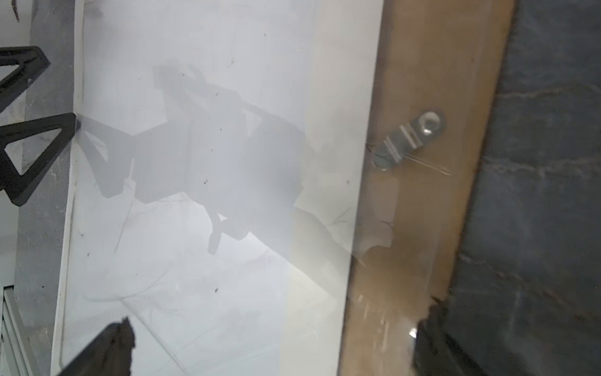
| depth of the surface at (163, 322) | 206 millimetres |
| the surface at (384, 71) depth | 110 millimetres |
| the surface at (591, 265) distance from lens | 87 millimetres |
| farther from lens, the surface at (502, 287) or the surface at (296, 38) | the surface at (296, 38) |
| the surface at (553, 98) depth | 87 millimetres |
| Distance (the surface at (591, 265), the surface at (384, 71)) | 66 millimetres |
| measured distance the surface at (432, 268) to the surface at (163, 322) | 158 millimetres |
